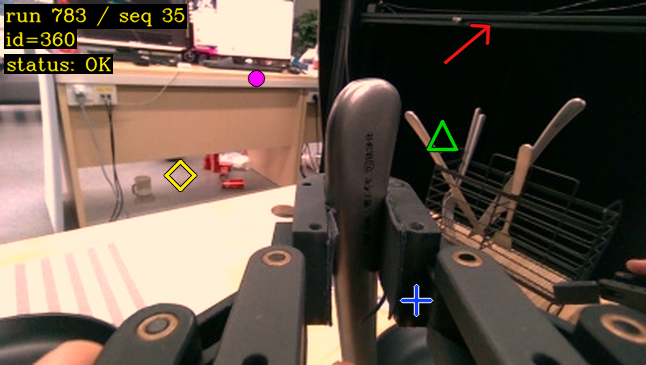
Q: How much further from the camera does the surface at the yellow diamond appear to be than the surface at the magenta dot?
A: 0.50 metres.
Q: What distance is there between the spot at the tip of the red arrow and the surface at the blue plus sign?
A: 1.32 metres.
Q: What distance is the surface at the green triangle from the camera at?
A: 1.42 metres.
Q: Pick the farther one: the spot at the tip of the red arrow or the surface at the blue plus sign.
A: The spot at the tip of the red arrow.
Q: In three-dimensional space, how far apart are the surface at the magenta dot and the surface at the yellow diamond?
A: 0.94 metres.
